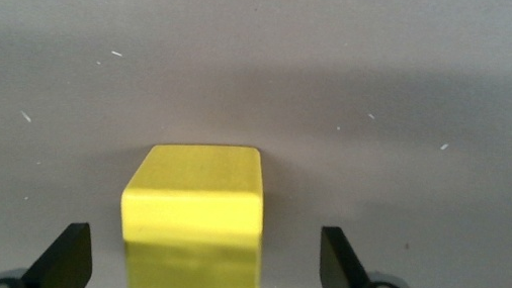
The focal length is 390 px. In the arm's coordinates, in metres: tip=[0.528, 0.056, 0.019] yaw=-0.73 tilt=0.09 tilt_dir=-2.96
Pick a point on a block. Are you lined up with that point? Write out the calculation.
Block: pixel (193, 228)
Going straight down, the gripper lands at: (209, 235)
Error right in the picture ≈ -0.003 m
Error up in the picture ≈ 0.016 m
Picture right, in the arm's axes = (cos(yaw), sin(yaw)) = (cos(-0.73), sin(-0.73)) = (0.745, -0.667)
Picture up, in the arm's axes = (-sin(yaw), cos(yaw)) = (0.667, 0.745)
Move = error right × picture right + error up × picture up = -0.003 × (0.745, -0.667) + 0.016 × (0.667, 0.745) = (0.008, 0.014) m
Goal = tip + move = (0.528, 0.056) + (0.008, 0.014) = (0.536, 0.070) m
Length of the move = √(0.008² + 0.014²) = 0.016 m
Lined up (within 0.02 m)? 0.016 < 0.02, so yes
